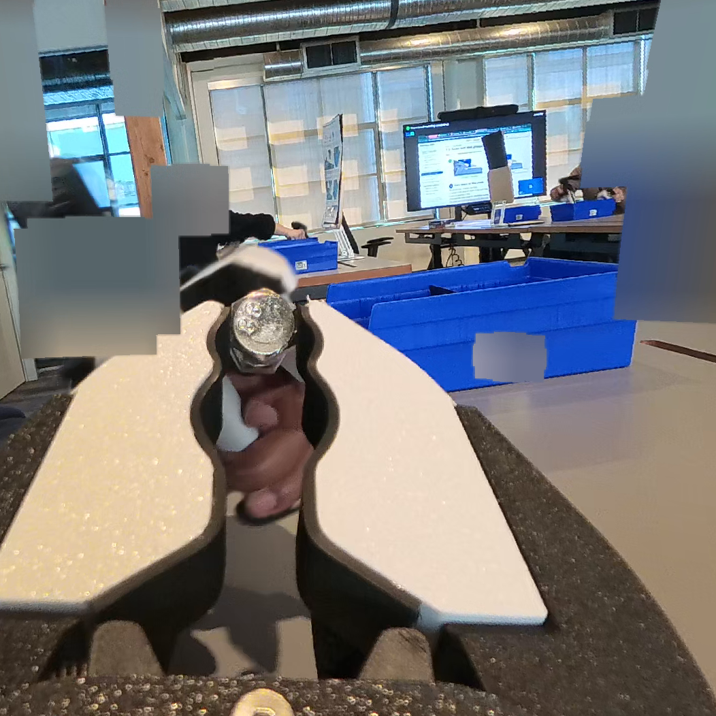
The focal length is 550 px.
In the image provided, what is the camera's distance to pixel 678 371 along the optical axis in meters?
0.61

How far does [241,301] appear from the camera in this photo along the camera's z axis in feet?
0.42

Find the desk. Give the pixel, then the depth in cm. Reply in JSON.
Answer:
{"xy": [665, 465], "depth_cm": 41.7}

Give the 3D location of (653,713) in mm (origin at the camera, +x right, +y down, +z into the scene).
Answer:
(28, 36, 63)

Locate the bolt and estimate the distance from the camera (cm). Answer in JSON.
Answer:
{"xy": [261, 327], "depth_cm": 12.9}

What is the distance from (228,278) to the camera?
18.2cm

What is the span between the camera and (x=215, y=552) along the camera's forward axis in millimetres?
72

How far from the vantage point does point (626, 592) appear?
0.07m

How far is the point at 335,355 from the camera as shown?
108mm

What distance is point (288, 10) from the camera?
15.777 ft

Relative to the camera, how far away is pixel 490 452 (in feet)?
0.30
